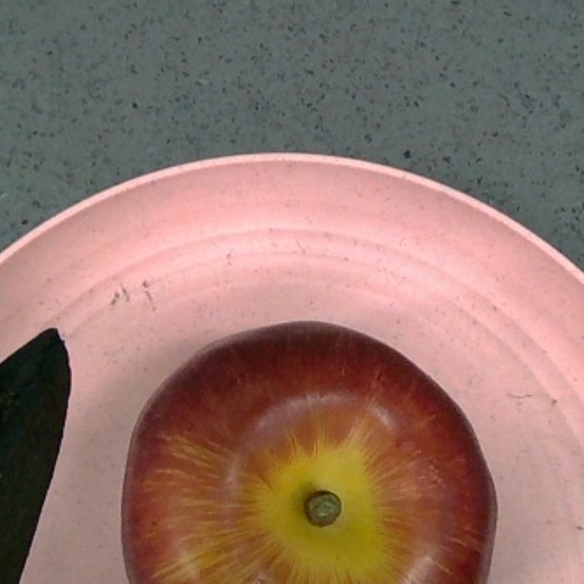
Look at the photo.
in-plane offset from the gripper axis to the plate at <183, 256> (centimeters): 4.2 left / 4.5 down
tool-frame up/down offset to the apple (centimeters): 3.4 down
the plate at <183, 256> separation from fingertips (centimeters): 11.7
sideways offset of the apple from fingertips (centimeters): 0.7 left
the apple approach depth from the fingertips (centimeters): 0.6
